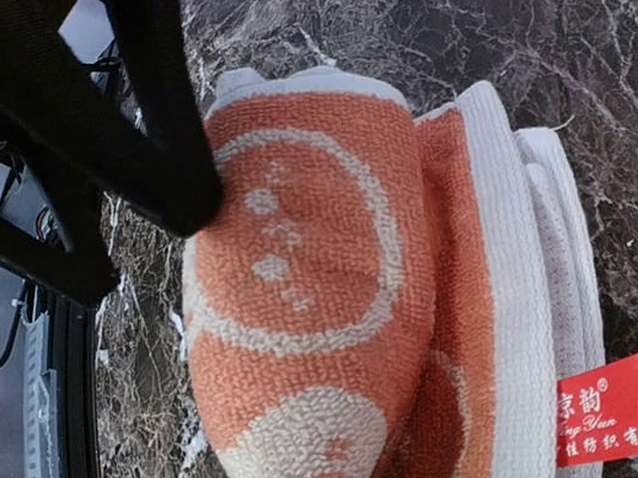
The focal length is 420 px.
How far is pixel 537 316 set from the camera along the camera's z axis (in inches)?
2.73

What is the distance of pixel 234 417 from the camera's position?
6.6cm

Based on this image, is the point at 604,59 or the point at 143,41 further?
the point at 604,59

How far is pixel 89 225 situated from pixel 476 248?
0.098 metres

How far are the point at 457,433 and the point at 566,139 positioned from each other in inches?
3.24

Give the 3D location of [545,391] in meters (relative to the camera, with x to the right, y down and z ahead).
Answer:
(0.039, 0.026, 0.062)

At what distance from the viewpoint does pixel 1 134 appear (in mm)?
93

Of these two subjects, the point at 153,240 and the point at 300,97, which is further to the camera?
the point at 153,240

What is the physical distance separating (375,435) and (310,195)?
0.152 feet

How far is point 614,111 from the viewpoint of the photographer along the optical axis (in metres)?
0.094

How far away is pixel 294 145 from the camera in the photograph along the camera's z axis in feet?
0.278

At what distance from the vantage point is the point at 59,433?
21.1 cm

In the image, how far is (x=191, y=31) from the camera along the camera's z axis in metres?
0.285

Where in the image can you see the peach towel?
(312,283)

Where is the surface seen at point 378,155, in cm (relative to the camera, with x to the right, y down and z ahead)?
(1.2, -1.8, 8.7)

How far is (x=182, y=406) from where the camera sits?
0.502ft

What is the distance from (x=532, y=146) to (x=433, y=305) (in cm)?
4.9

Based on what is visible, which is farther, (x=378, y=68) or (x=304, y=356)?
(x=378, y=68)
